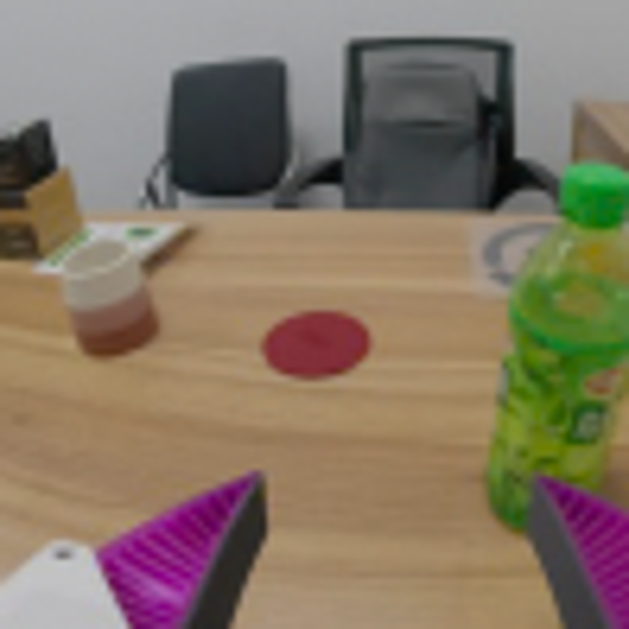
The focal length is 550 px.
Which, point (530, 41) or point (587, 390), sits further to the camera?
point (530, 41)

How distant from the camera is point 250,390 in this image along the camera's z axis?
41.9 centimetres

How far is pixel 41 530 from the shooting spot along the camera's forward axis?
1.020 feet

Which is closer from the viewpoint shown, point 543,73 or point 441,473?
point 441,473

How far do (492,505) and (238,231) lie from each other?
1.531 ft

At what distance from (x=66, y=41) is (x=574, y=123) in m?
1.700

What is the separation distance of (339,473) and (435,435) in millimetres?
69

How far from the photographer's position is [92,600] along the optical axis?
0.083 m

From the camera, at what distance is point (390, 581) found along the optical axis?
27.2 cm

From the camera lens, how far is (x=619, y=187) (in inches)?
7.49

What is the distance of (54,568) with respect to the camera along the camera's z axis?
0.092 metres

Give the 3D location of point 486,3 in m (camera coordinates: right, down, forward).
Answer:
(0.481, -0.908, 1.383)

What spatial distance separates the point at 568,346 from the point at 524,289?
0.031m

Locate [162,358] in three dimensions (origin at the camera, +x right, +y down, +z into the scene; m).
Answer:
(-0.131, 0.039, 0.461)

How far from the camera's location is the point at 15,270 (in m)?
0.636

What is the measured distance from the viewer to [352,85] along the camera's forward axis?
4.144 ft

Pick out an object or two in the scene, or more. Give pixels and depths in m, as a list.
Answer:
- worktop [60, 416]: 0.406 m
- red coaster [314, 346]: 0.455 m
- green bottle [562, 352]: 0.213 m
- cup [111, 295]: 0.442 m
